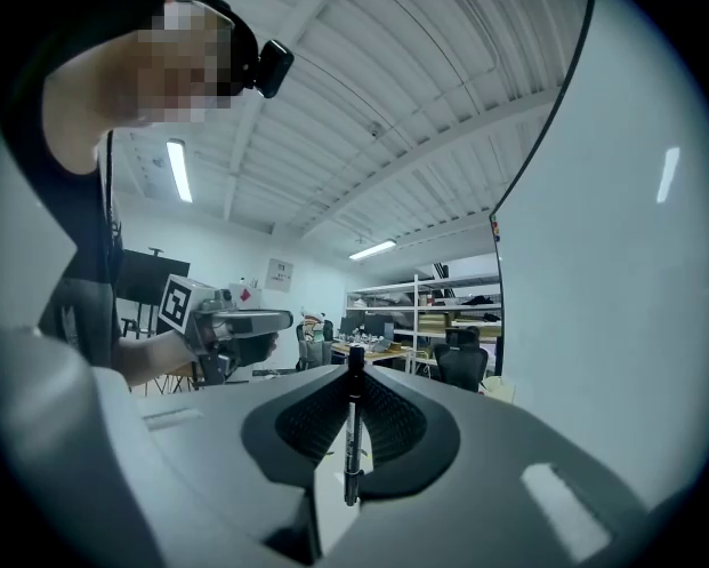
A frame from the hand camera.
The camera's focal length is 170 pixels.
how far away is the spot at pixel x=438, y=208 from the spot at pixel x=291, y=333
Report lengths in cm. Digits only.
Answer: 326.5
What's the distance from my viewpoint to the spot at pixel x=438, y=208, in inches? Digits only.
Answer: 91.8
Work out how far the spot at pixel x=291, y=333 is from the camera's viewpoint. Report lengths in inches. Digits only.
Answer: 120.1
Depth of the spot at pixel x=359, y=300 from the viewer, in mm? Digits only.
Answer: 4004
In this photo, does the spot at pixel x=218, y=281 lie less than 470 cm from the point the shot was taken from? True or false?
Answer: True.
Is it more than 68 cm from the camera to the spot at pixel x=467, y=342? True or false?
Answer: True.
